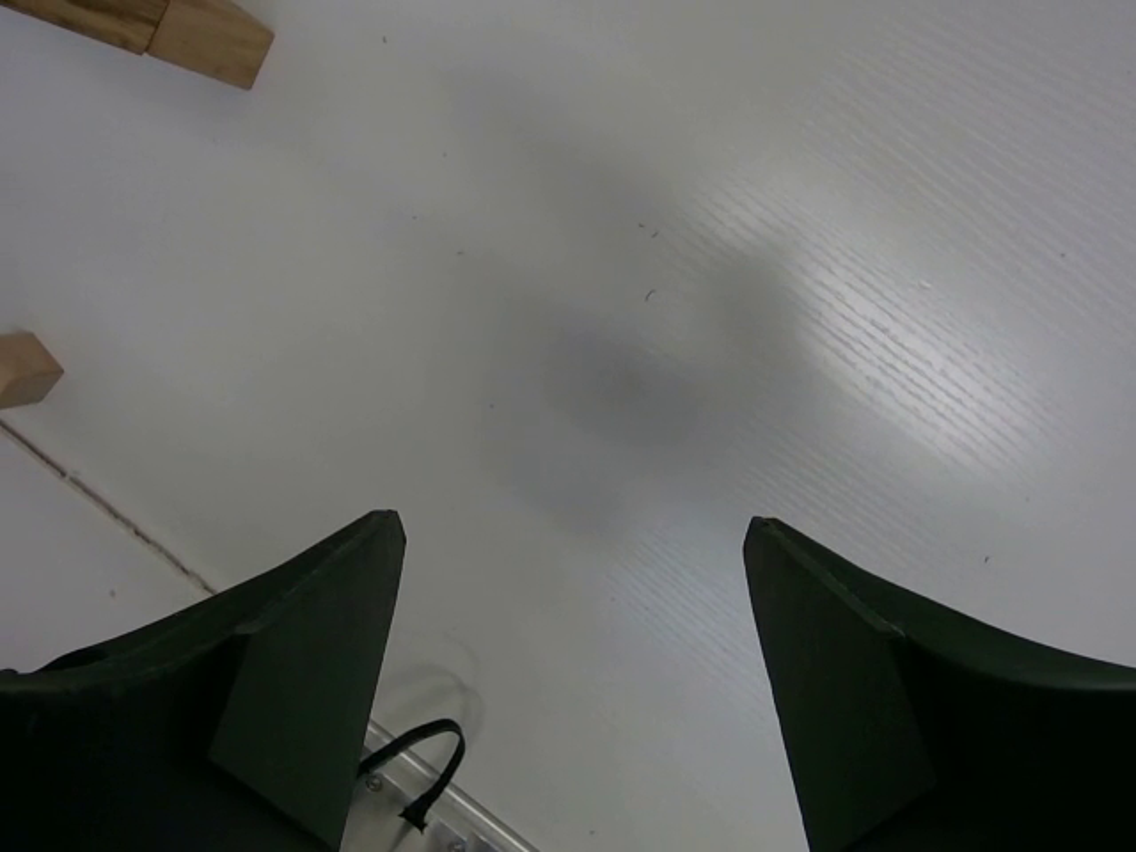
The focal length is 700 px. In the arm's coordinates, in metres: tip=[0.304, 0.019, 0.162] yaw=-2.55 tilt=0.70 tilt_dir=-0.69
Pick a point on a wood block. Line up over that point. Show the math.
Wood block: pixel (29, 371)
Where the gripper would land: (663, 407)
Error right in the image ≈ -0.346 m
Error up in the image ≈ 0.013 m
Image right, in the arm's axes = (cos(yaw), sin(yaw)) = (cos(-2.55), sin(-2.55)) = (-0.830, -0.558)
Image up, in the arm's axes = (-sin(yaw), cos(yaw)) = (0.558, -0.830)
Move = error right · image right + error up · image up = -0.346 · (-0.830, -0.558) + 0.013 · (0.558, -0.830) = (0.294, 0.182) m
Target = tip + move = (0.304, 0.019) + (0.294, 0.182) = (0.598, 0.201) m
Distance to move = √(0.294² + 0.182²) = 0.346 m
Already lined up (within 0.02 m)? 0.346 ≥ 0.02, so no
